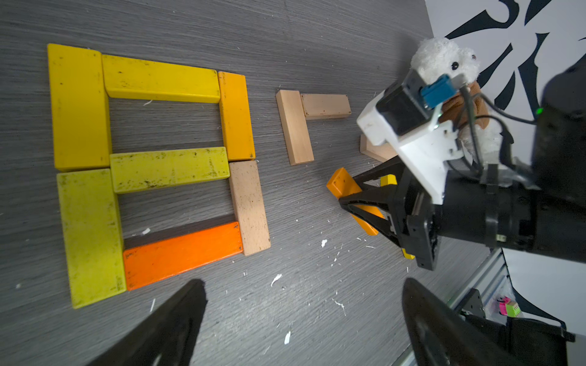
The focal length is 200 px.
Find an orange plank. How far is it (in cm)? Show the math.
Location: (161, 260)
Endpoints: (178, 237), (187, 270)
Size in pixels = sqrt((187 - 178)^2 + (270 - 237)^2) = 34 px
True size: about 2.8 cm
Depth = focal length * true size / size in pixels = 200 * 2.8 / 34 = 16.5 cm
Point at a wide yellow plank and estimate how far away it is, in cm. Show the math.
Location: (88, 202)
Endpoints: (84, 171), (100, 299)
Size in pixels = sqrt((100 - 84)^2 + (299 - 171)^2) = 129 px
True size: about 8.9 cm
Depth = focal length * true size / size in pixels = 200 * 8.9 / 129 = 13.8 cm
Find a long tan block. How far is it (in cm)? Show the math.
Location: (298, 142)
Endpoints: (286, 90), (302, 163)
Size in pixels = sqrt((302 - 286)^2 + (163 - 90)^2) = 75 px
True size: about 9.0 cm
Depth = focal length * true size / size in pixels = 200 * 9.0 / 75 = 24.0 cm
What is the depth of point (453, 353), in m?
0.065
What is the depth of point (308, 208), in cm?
26.7
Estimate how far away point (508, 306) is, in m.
0.485
